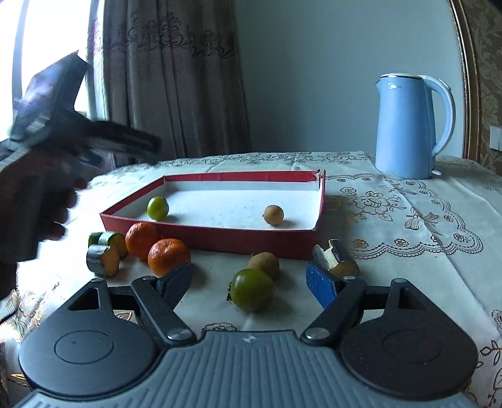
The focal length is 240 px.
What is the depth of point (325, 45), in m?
0.950
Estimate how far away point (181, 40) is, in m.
0.894
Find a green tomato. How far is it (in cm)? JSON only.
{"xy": [251, 289], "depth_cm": 16.9}
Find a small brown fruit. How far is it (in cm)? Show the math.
Location: (272, 214)
Endpoints: (264, 211), (283, 218)
Size in the image = sqrt((283 - 264)^2 + (218 - 211)^2) = 20 px
Real size ≈ 2.6 cm
Distance from the camera = focal length * real size / size in the image = 240 * 2.6 / 20 = 31.2 cm
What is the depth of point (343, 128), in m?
1.087
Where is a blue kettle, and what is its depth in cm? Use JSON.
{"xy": [407, 146], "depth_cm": 40.2}
